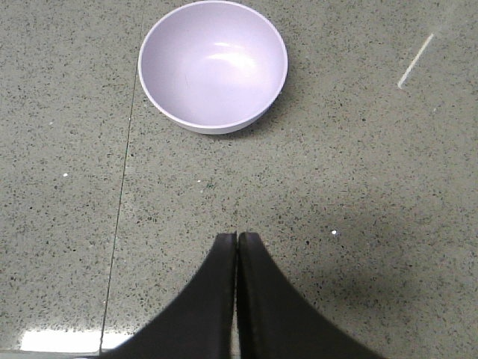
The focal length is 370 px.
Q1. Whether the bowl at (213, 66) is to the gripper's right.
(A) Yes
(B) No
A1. B

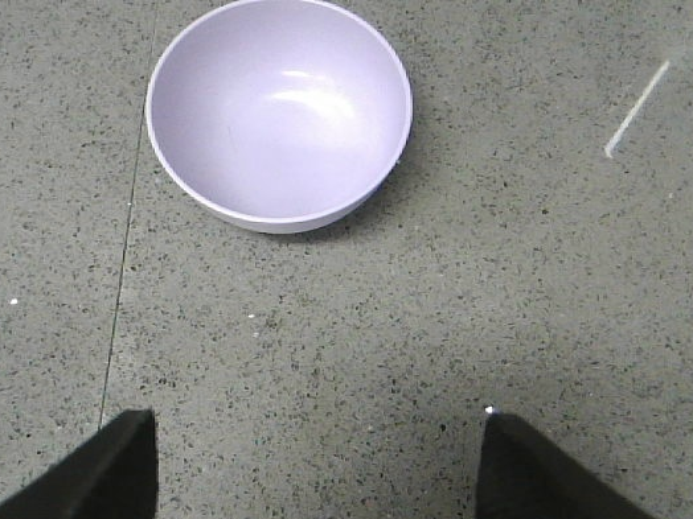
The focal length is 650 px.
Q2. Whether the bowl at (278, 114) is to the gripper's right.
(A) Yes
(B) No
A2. B

